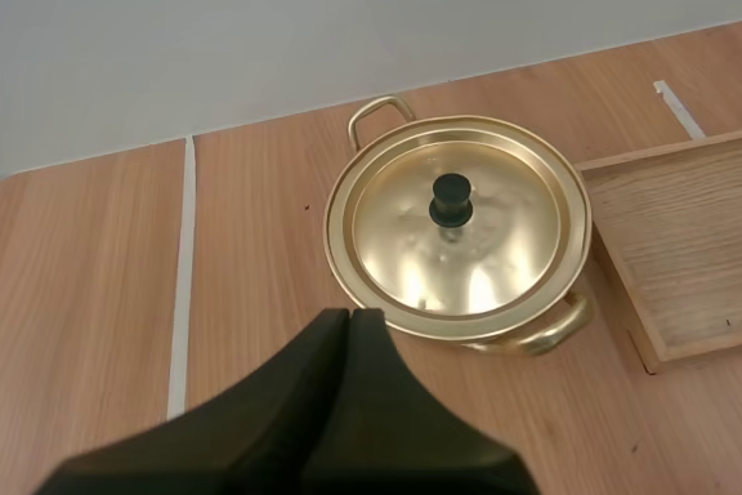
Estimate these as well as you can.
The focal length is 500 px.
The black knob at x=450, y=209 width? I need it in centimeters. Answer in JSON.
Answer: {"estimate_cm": 2.2}
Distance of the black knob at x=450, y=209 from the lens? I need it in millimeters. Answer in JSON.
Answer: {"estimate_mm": 299}
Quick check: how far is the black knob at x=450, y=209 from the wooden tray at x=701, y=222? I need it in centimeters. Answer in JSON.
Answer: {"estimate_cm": 20.8}
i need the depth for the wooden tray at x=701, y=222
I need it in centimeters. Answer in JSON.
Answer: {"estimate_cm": 37.2}
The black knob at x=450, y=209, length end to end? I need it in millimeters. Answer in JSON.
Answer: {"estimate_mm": 34}
